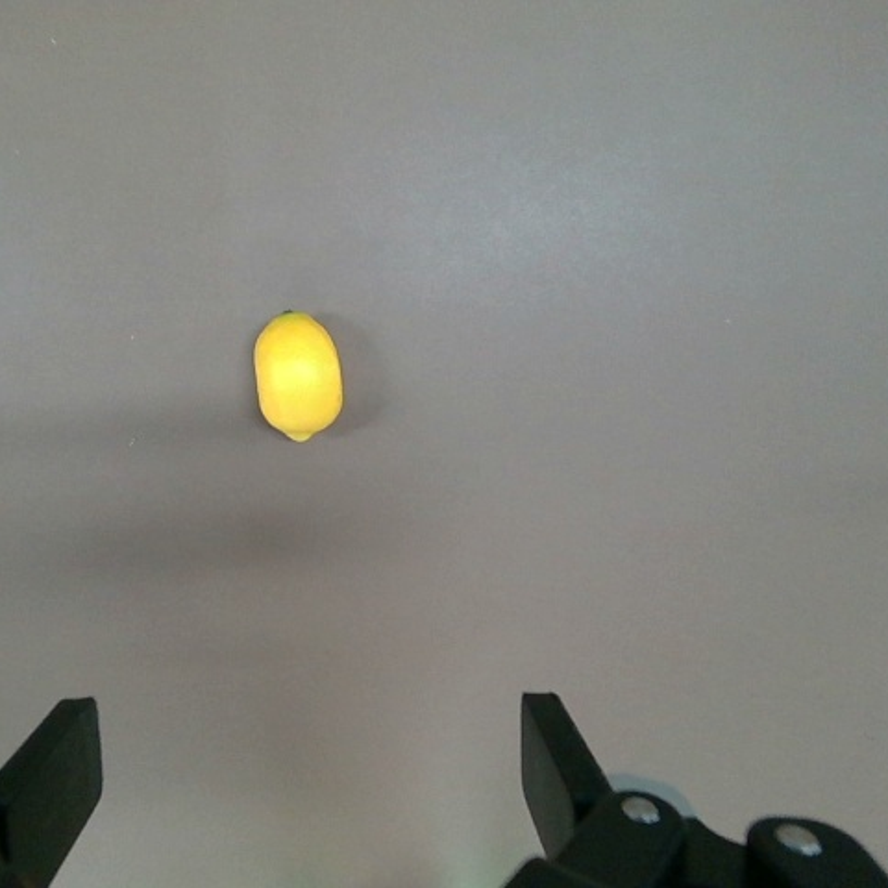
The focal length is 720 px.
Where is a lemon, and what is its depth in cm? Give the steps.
Pixel: (298, 369)
Edge pixels: (290, 311), (306, 439)
Span in pixels = sqrt((306 - 290)^2 + (439 - 311)^2) = 129 px
True span: about 9.2 cm
Depth = focal length * true span / span in pixels = 720 * 9.2 / 129 = 51.3 cm
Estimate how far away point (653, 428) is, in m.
0.547
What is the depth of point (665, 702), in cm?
59.1
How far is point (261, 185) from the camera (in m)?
0.524
